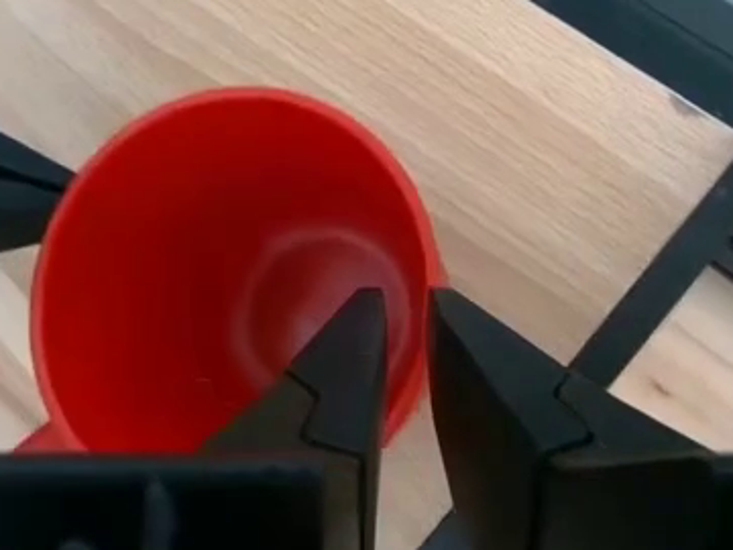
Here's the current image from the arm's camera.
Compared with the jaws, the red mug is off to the left.
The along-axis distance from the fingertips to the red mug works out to 5.6 centimeters.
